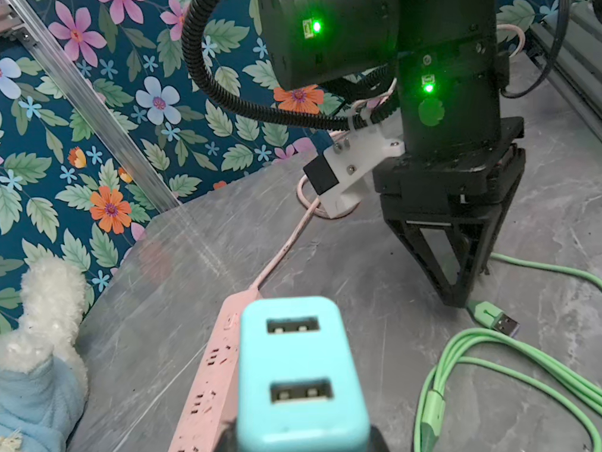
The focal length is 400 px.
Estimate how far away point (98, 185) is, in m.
0.73
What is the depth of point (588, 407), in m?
0.22
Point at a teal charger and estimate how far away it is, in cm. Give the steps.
Position in the image: (301, 418)
Edge pixels: (237, 436), (369, 430)
Span in the image = sqrt((369 - 237)^2 + (436 - 430)^2) = 132 px
Real span ≈ 2.7 cm
Depth = focal length * real span / span in the image = 400 * 2.7 / 132 = 8.2 cm
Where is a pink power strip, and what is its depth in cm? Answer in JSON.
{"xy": [210, 405], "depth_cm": 32.3}
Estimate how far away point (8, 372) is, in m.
0.34
